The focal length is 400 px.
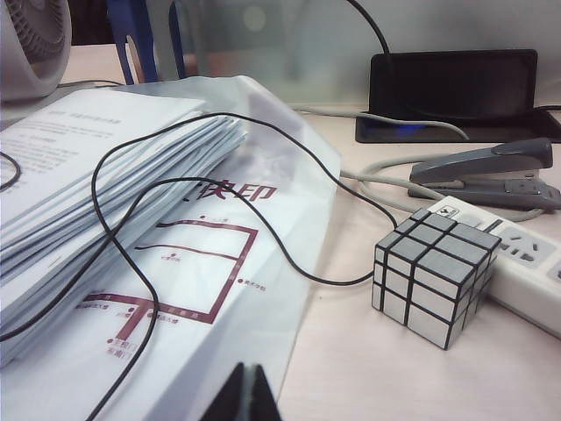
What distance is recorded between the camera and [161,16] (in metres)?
0.50

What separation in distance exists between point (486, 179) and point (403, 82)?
25.4 centimetres

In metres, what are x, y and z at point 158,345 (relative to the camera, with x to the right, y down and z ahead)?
(-0.079, 0.081, 0.243)

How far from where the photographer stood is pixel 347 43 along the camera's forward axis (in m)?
0.59

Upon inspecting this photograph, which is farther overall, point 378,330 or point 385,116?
point 385,116

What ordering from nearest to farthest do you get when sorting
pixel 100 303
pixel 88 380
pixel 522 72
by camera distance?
pixel 88 380, pixel 100 303, pixel 522 72

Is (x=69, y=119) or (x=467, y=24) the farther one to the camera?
(x=467, y=24)

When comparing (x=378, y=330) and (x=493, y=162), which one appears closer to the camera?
(x=378, y=330)

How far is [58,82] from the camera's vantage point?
2.086ft

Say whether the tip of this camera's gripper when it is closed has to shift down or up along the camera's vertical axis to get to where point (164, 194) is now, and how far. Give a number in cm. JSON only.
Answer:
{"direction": "up", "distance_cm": 5.2}

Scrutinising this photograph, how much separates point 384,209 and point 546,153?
143mm

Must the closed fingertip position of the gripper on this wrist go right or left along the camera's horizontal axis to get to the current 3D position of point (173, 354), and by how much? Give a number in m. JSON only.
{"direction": "left", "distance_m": 0.059}

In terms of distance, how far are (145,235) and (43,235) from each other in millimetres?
79

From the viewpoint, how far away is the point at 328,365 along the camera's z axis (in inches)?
9.88

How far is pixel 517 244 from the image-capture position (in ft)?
0.92

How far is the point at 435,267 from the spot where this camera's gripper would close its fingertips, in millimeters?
171

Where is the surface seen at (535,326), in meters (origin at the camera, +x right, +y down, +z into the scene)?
(0.163, 0.076, 0.264)

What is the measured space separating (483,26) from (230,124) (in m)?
0.40

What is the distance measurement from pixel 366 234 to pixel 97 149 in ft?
0.83

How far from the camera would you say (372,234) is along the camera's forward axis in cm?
35.9

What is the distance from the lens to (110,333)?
0.25 meters

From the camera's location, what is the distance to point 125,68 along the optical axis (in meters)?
0.54

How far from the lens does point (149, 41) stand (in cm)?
48.9

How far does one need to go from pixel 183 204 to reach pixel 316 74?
0.37m

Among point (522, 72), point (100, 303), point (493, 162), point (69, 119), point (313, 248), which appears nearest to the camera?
point (100, 303)

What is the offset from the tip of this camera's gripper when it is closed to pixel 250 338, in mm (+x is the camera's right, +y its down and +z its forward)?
(-15, 45, 163)

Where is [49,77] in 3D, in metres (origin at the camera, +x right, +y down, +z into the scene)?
(-0.363, -0.204, 0.608)
